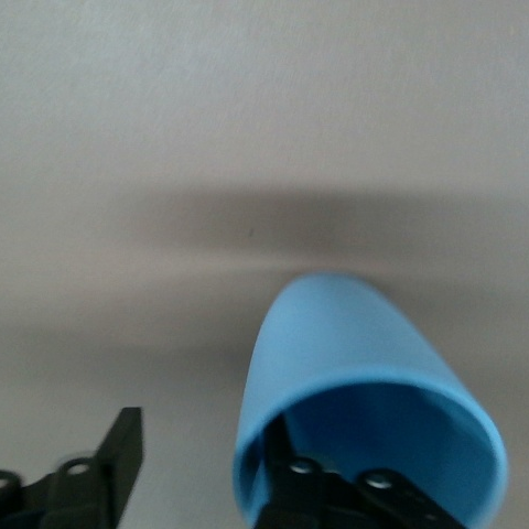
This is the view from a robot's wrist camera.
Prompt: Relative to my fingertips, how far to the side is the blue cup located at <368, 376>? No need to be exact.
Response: Right: 5 cm

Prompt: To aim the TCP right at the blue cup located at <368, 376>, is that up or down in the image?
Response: Up

